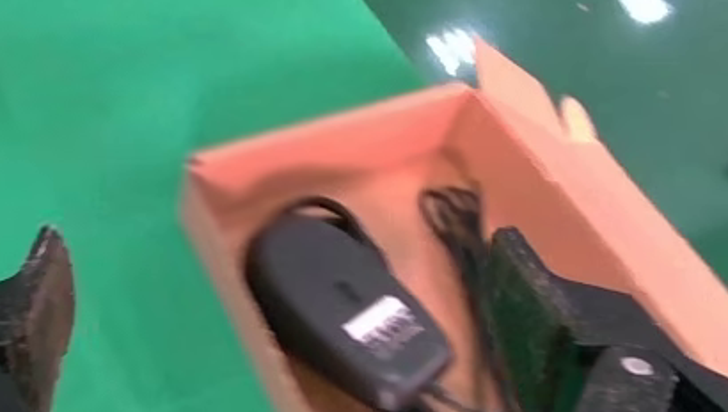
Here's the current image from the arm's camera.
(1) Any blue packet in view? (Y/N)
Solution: N
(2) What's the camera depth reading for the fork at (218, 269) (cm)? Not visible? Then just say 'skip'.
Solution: skip
